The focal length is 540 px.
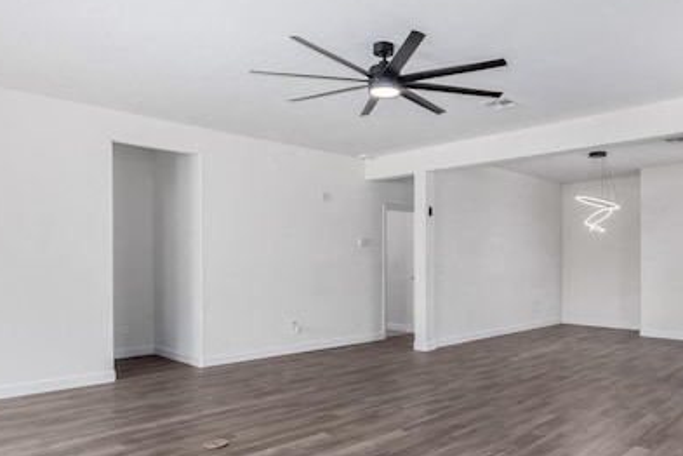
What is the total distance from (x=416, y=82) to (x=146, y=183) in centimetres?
482

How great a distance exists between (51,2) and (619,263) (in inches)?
340

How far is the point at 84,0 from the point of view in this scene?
342 centimetres

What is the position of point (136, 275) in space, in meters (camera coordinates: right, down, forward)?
(-2.59, 0.64, 7.40)

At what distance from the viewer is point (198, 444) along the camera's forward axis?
3.69 m

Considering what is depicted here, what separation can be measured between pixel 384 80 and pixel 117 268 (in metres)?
5.00

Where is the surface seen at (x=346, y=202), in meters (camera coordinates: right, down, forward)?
(0.11, -0.35, 7.81)

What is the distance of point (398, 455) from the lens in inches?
130

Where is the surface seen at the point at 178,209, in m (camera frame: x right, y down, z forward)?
(-1.93, -0.20, 6.92)

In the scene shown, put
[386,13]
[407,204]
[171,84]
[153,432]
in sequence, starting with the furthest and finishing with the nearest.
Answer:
[407,204] → [171,84] → [153,432] → [386,13]

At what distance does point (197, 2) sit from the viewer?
132 inches

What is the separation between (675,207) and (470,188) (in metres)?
3.17

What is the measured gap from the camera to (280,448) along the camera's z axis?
3.55m

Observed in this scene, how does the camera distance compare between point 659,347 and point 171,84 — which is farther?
point 659,347

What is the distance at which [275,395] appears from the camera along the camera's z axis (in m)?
4.94

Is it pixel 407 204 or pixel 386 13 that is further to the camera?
pixel 407 204

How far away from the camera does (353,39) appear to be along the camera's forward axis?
366cm

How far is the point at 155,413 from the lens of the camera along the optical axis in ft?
14.8

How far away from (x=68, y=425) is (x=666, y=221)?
7.98m

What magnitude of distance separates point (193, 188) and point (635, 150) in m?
5.62

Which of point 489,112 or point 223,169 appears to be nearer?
point 489,112

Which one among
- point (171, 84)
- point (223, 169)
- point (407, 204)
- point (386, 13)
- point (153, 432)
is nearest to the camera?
point (386, 13)

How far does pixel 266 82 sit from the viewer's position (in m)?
4.72
